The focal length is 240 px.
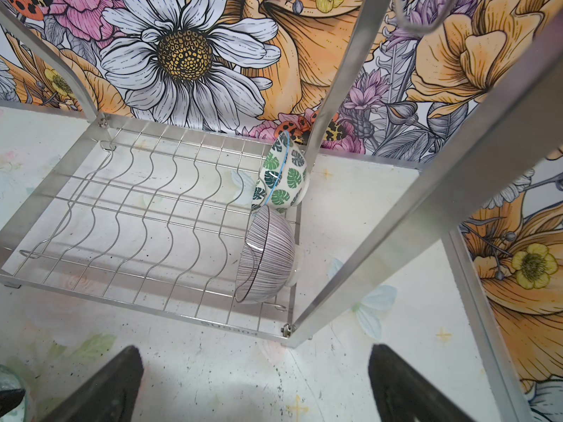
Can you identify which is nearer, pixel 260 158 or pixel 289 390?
pixel 289 390

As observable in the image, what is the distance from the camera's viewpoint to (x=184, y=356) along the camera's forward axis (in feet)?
0.901

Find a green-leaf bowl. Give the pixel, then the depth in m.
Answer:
(280, 175), 0.293 m

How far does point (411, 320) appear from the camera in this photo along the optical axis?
14.05 inches

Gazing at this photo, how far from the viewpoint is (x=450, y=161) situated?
7.9 cm

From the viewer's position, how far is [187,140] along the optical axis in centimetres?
40.2

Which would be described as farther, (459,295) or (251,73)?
(251,73)

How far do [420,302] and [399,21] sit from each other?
15.60 inches

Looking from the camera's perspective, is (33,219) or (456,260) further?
(456,260)

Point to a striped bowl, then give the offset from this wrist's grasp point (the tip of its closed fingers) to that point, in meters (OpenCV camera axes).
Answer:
[266, 256], offset (-0.005, -0.013, 0.136)

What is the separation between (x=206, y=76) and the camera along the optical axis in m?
0.449

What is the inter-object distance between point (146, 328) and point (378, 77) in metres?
0.528

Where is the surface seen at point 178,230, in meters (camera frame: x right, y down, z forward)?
(-0.170, 0.030, 0.365)

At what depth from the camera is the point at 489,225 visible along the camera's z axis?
0.476 m

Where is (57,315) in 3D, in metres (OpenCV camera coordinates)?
(-0.293, 0.127, 0.270)

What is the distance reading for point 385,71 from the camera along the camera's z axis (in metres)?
0.446

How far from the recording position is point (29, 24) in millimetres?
385

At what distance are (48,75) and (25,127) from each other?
0.112 meters

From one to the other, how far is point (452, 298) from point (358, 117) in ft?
1.132
